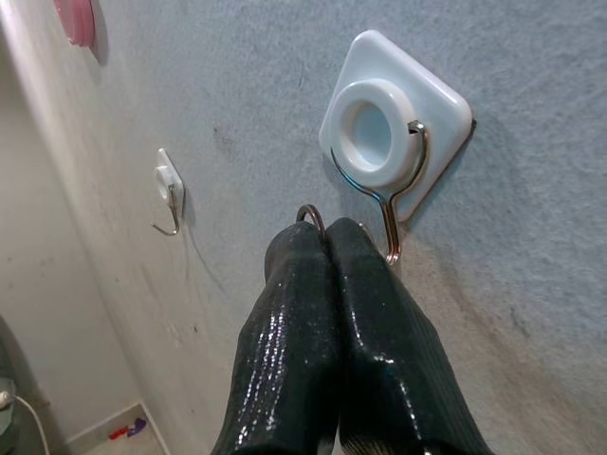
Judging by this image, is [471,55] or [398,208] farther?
[398,208]

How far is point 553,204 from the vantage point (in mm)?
78

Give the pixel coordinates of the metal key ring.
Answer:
(312,214)

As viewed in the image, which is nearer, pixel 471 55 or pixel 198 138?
pixel 471 55

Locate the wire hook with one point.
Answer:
(391, 213)

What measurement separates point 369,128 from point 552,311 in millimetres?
62

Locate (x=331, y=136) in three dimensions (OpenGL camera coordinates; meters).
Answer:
(0.008, 0.026, -0.114)

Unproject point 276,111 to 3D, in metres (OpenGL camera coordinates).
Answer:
(-0.010, 0.042, -0.144)

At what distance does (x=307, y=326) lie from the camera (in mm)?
60

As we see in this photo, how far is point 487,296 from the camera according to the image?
0.097 metres

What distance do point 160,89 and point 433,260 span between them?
21.2 cm

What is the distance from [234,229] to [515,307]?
0.154 meters

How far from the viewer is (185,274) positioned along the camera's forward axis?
13.31 inches

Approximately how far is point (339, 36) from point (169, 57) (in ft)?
0.470

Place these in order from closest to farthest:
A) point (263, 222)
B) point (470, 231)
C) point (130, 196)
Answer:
point (470, 231) < point (263, 222) < point (130, 196)

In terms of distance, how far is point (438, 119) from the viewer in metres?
0.088

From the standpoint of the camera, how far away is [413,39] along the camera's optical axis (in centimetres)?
9.1

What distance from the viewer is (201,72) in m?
0.188

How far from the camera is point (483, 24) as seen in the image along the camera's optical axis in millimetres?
77
